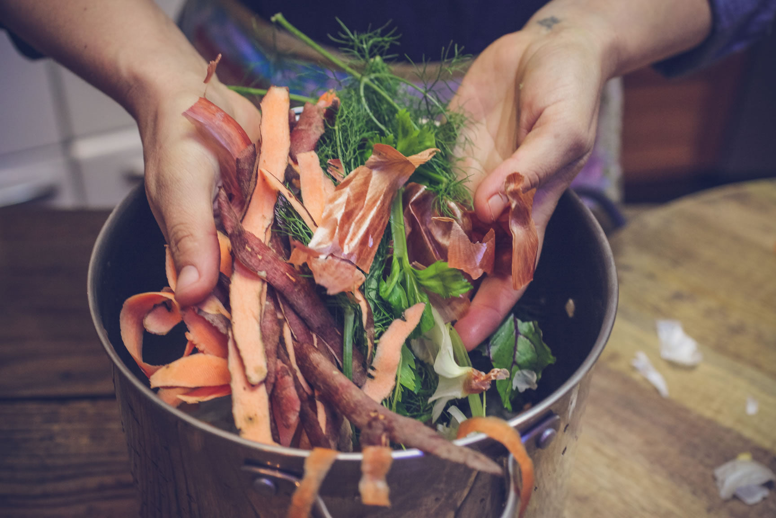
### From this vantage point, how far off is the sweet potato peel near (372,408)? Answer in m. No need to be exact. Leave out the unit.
0.34

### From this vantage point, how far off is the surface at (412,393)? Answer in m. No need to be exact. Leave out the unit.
0.43

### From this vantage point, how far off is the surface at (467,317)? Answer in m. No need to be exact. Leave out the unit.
0.45

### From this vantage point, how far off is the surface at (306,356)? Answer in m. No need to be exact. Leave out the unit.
0.37

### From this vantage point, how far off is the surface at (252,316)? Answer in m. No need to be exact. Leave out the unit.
0.38

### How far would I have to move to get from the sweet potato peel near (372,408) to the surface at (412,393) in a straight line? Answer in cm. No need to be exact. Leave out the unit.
8

